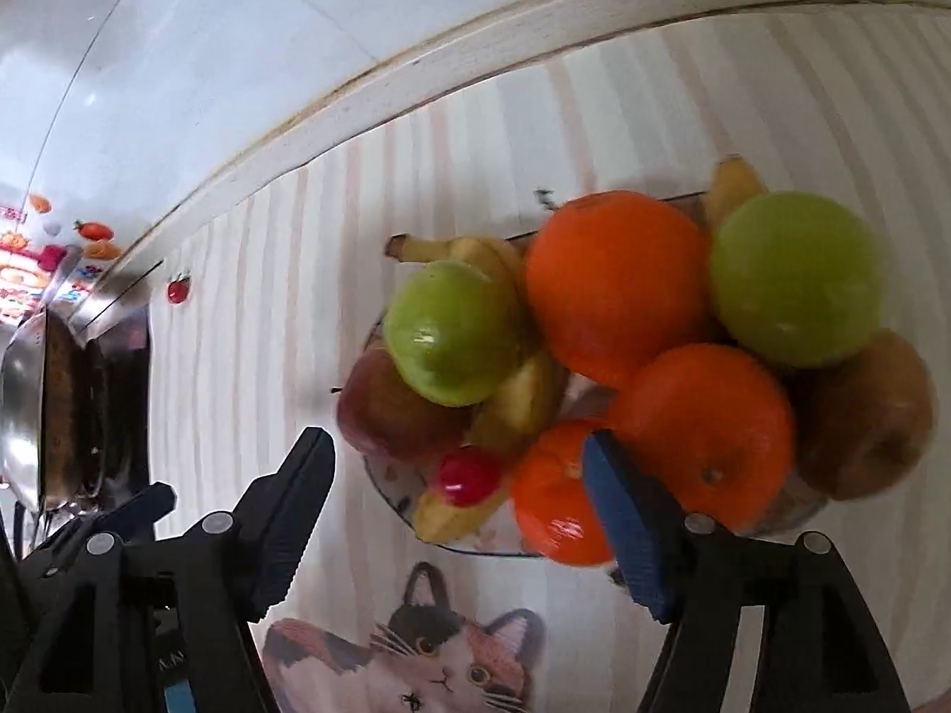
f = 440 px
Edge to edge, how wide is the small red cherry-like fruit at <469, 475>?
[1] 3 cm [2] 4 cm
[1] 3 cm
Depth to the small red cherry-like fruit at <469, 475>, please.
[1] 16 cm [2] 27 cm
[1] 16 cm
